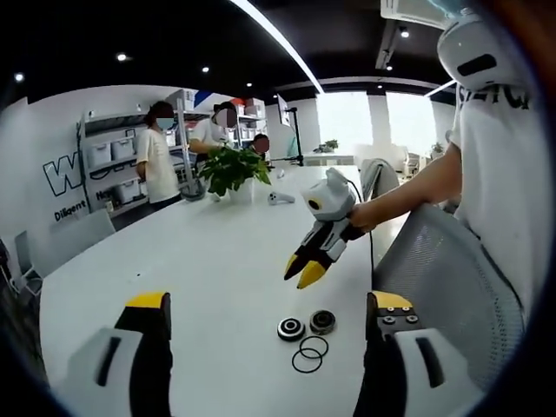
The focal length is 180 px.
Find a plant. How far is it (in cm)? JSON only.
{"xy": [228, 167], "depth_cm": 85.0}
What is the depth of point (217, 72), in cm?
311.7
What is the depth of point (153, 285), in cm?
37.4
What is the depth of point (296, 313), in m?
0.29
